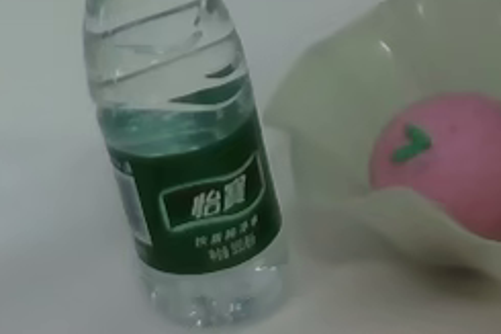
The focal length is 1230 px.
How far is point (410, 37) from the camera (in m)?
0.57
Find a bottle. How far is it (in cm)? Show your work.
Location: (164, 54)
Opposite edges: (99, 117), (247, 80)
Size in the image = √((247 − 99)² + (117 − 80)²) = 153 px
Real size ≈ 5.7 cm
Depth = focal length × real size ÷ size in the image = 1230 × 5.7 ÷ 153 = 45.8 cm
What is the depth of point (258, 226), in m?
0.47
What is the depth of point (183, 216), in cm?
46.3
